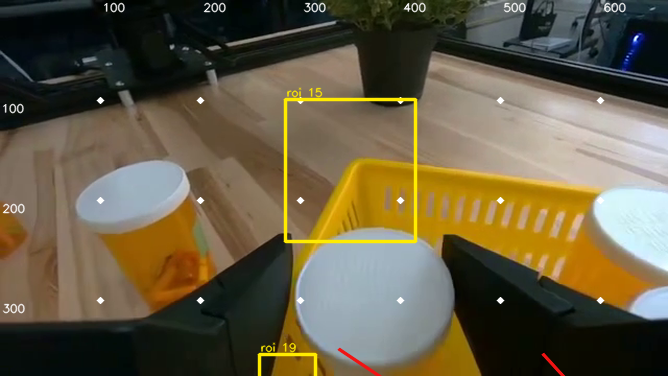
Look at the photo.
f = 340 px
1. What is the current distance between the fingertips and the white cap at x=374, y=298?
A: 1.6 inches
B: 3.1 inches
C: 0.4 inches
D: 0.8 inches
D
